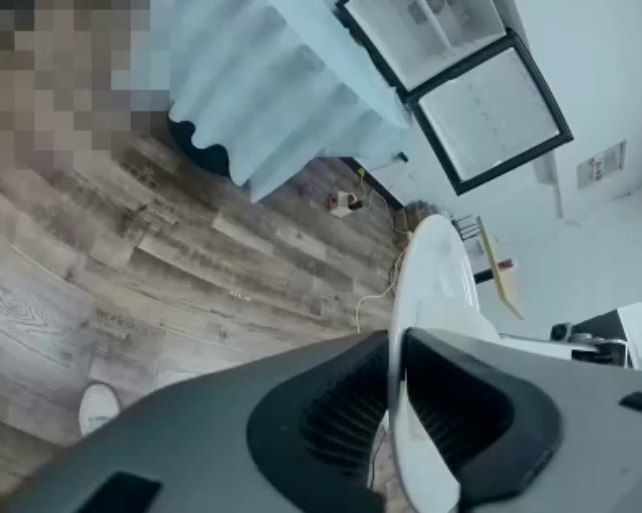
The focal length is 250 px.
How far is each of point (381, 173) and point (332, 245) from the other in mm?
840

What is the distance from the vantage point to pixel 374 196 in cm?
195.8

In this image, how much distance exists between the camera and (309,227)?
132.8 cm

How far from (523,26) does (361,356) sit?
5.342 feet

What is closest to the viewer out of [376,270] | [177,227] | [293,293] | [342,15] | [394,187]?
[342,15]

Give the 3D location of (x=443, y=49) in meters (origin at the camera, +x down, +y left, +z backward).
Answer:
(-0.795, -0.424, -0.653)

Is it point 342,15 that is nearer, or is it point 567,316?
point 342,15

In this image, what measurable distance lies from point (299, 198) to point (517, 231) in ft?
7.753

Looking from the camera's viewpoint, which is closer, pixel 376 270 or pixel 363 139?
pixel 363 139

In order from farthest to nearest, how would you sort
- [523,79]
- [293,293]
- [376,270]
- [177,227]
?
1. [376,270]
2. [293,293]
3. [177,227]
4. [523,79]

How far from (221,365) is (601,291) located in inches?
118.71

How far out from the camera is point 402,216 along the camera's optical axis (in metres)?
2.062

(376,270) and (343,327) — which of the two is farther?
(376,270)

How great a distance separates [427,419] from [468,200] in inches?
89.49

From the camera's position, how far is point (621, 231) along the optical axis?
1.339 meters

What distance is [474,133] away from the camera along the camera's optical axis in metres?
0.626

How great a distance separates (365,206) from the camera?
179.2 centimetres

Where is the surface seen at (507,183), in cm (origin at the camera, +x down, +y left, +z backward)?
(-58.3, -157.2, -163.8)

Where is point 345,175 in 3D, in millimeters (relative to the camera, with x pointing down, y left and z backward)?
(-582, -160, -1733)

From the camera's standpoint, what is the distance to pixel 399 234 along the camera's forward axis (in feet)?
6.549

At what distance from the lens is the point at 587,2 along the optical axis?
330 millimetres

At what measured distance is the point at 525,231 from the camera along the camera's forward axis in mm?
2098

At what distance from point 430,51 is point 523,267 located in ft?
8.179
